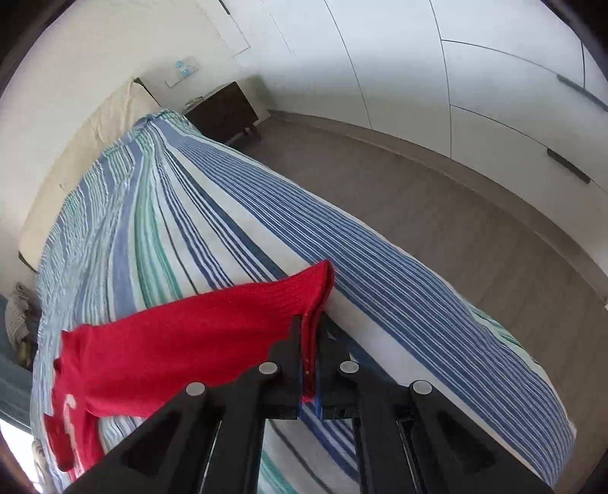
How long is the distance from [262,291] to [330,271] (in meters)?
0.04

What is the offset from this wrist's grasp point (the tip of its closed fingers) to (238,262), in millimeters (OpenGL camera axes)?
(-49, 36, -27)

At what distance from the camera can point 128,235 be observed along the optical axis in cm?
27.6

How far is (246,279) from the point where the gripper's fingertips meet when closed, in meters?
0.05

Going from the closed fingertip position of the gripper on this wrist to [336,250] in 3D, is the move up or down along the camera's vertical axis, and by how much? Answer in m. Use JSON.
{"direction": "up", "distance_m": 0.043}

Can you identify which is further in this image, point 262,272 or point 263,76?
point 263,76

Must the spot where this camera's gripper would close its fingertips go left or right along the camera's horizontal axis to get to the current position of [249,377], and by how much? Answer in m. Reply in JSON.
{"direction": "left", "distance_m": 0.021}

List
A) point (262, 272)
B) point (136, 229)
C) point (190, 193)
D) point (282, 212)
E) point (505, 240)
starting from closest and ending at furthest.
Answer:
point (262, 272)
point (282, 212)
point (190, 193)
point (136, 229)
point (505, 240)

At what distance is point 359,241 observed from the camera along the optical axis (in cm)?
13.4

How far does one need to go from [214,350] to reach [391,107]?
89.1 cm

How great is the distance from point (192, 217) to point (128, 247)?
0.484 ft

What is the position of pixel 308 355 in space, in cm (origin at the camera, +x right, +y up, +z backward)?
(0.1, -3.9, -9.2)

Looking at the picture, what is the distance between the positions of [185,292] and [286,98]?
1.44 m

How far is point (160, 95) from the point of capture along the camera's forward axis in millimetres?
1073

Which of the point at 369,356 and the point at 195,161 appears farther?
the point at 195,161

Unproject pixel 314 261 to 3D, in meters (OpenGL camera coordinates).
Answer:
(0.004, 0.000, -0.136)

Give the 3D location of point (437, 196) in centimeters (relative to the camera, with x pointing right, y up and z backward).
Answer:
(44.0, 21.9, -67.9)

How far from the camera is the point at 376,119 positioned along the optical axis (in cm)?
78.7

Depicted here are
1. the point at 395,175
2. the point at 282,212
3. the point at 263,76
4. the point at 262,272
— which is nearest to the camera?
the point at 262,272

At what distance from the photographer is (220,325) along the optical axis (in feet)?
0.42

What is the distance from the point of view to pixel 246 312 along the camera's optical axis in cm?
12.9

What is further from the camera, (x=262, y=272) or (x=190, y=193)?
(x=190, y=193)

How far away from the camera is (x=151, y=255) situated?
0.21m

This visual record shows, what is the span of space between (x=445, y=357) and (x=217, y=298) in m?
0.13

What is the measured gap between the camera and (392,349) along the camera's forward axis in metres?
0.10

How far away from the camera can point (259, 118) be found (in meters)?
1.52

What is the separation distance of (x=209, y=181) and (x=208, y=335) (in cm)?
18.2
